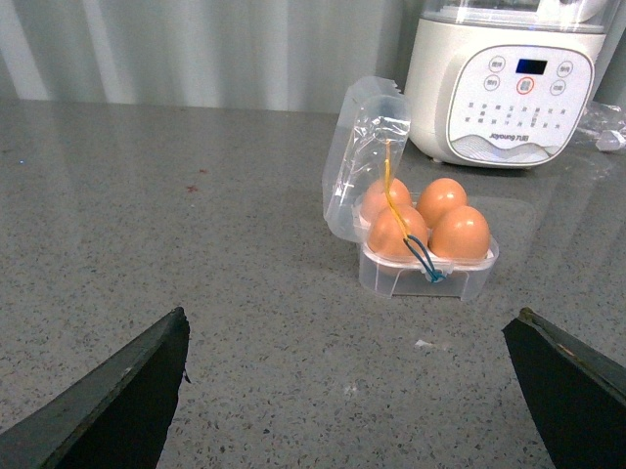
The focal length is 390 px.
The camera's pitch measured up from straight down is 59 deg.
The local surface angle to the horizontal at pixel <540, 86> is 89 deg.
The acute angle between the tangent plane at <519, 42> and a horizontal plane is 59 deg.
